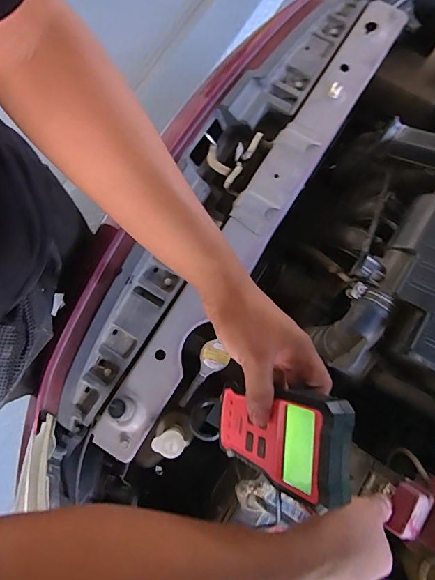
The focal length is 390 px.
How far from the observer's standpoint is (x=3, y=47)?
261 mm

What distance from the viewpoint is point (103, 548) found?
244mm

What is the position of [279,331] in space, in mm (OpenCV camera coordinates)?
(52, 35, 327)

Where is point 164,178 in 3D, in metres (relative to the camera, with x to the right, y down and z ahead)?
(-0.042, -0.089, 0.309)

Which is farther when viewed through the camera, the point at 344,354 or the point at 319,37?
the point at 319,37

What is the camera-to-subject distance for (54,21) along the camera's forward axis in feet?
0.86

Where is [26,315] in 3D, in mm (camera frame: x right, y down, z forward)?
(-201, 27, 407)

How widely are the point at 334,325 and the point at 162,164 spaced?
338 mm

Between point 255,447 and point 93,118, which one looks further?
point 255,447

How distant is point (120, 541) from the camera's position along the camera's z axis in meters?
0.25

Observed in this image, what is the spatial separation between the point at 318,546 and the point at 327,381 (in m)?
0.13

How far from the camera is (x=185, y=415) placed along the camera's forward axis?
61.0 centimetres

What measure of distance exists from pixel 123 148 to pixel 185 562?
0.30 m

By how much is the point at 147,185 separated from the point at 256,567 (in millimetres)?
297

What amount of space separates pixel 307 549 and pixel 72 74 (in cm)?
40.3

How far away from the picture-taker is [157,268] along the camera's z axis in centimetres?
60.7

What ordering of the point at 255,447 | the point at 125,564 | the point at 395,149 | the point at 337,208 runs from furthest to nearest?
the point at 337,208 → the point at 395,149 → the point at 255,447 → the point at 125,564

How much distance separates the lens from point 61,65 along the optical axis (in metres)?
0.28

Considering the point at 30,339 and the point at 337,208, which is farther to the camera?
the point at 337,208

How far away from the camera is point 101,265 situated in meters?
0.58

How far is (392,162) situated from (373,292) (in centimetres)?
29.3

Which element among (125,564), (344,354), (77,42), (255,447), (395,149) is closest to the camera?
(125,564)

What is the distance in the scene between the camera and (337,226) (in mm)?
696
